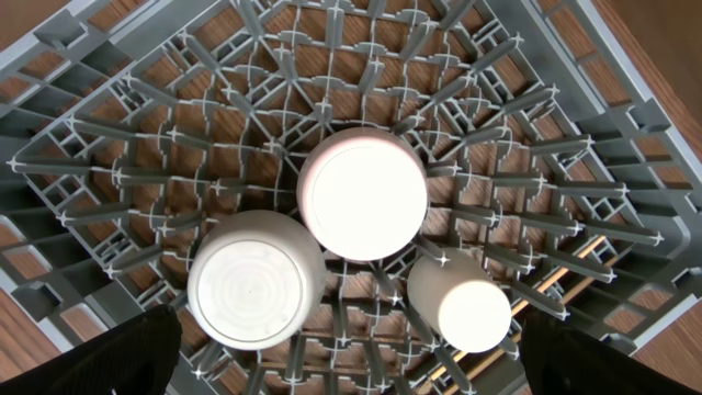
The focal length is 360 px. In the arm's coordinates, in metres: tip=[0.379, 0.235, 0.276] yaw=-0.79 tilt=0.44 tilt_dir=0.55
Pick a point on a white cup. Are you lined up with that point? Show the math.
White cup: at (257, 270)
Spot straight below the gripper: (326, 234)
Gap right in the image: about -0.054 m
Gap up in the image: about -0.027 m
Image right, in the arm's axes = (cos(yaw), sin(yaw)) = (cos(-0.79), sin(-0.79)) = (0.704, -0.710)
Image up, in the arm's axes = (-sin(yaw), cos(yaw)) = (0.710, 0.704)
Move = gap right * image right + gap up * image up = -0.054 * (0.704, -0.710) + (-0.027) * (0.710, 0.704) = (-0.057, 0.019) m
New position = tip + move = (0.379, 0.235) + (-0.057, 0.019) = (0.322, 0.254) m
Distance to move = sqrt((-0.057)^2 + 0.019^2) = 0.060 m
Lined up (within 0.02 m)? 0.060 >= 0.02, so no
